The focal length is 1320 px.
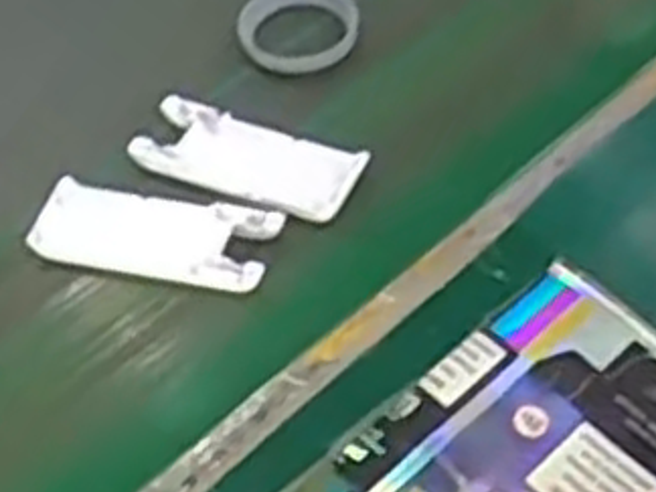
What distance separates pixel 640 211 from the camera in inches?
22.36

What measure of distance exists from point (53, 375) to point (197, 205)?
0.321ft

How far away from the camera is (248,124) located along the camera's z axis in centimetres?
62.3

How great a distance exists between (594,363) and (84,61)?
1.342 feet

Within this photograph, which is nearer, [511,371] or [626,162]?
[511,371]

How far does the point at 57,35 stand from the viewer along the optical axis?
803 millimetres

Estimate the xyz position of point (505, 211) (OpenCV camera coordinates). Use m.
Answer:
(0.078, -0.015, 0.577)

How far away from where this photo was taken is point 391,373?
526mm

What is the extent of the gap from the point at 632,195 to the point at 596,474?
13.5 cm

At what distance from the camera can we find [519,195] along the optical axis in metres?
0.584

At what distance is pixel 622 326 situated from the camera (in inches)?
20.92

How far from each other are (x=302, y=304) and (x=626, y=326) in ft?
0.453

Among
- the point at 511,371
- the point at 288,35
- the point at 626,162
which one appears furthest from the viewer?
the point at 288,35

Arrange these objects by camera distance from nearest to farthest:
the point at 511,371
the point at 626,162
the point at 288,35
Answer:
the point at 511,371 → the point at 626,162 → the point at 288,35

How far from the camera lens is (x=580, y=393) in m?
0.519

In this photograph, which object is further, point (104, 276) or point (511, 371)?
point (104, 276)

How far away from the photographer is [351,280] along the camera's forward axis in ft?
1.922

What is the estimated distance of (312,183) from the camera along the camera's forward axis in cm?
59.9

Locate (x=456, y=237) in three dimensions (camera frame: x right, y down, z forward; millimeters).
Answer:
(56, -4, 576)

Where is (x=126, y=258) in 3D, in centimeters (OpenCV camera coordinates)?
(-8.8, 0.5, 58.8)

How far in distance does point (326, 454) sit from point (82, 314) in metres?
0.134

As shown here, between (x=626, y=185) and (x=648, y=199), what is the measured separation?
12 millimetres
